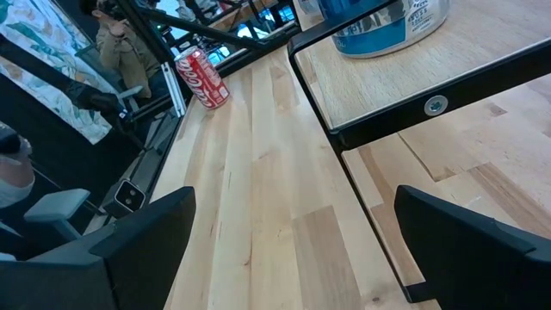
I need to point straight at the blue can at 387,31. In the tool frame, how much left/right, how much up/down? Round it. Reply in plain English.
To center the blue can at 387,31 on the tool axis, the gripper moves 4 cm to the right and 6 cm up.
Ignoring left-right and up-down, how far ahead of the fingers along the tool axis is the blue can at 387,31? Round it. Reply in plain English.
To be level with the blue can at 387,31, the gripper must still advance 3 cm.
